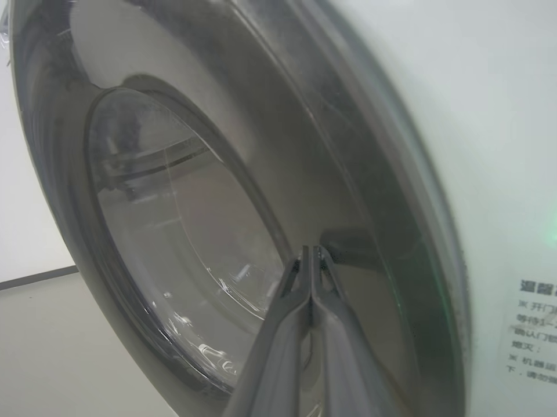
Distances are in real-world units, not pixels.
the point at (116, 377) to the point at (13, 376) dist: 323 mm.
the point at (96, 380) distance to camera: 798 mm.
the point at (14, 395) camera range: 805 mm.
the point at (13, 376) depth (from camera): 823 mm.
distance camera to the point at (70, 366): 858 mm.
